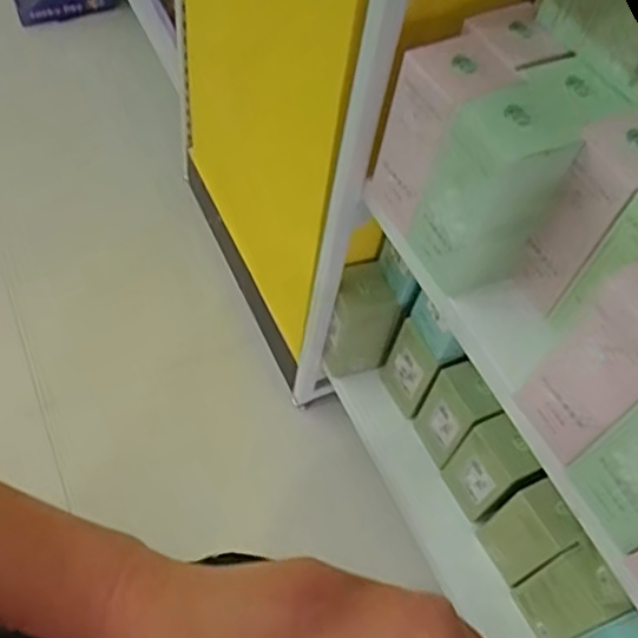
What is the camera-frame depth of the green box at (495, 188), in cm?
52.1
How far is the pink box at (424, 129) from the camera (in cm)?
55.4
